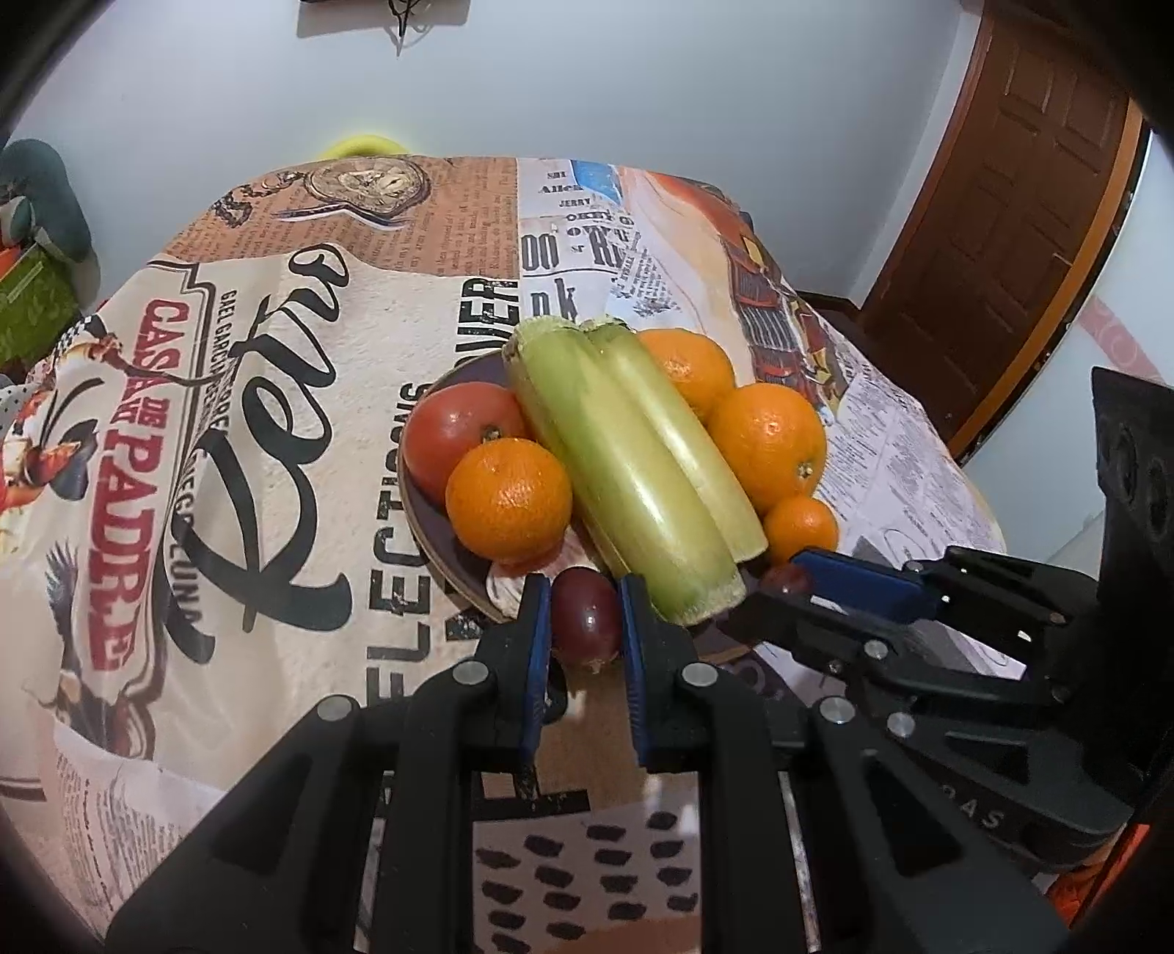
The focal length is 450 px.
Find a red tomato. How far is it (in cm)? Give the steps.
Pixel: (454, 419)
Edges: (409, 471), (507, 389)
Size in pixels = √((507 - 409)² + (471 - 389)²) = 128 px
Physical size ≈ 4.5 cm
Depth = focal length · physical size / size in pixels = 450 · 4.5 / 128 = 15.8 cm
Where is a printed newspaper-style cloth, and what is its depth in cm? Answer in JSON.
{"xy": [210, 555], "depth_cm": 13.4}
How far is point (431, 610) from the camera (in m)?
0.15
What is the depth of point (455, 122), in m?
0.84
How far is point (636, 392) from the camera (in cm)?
16.4
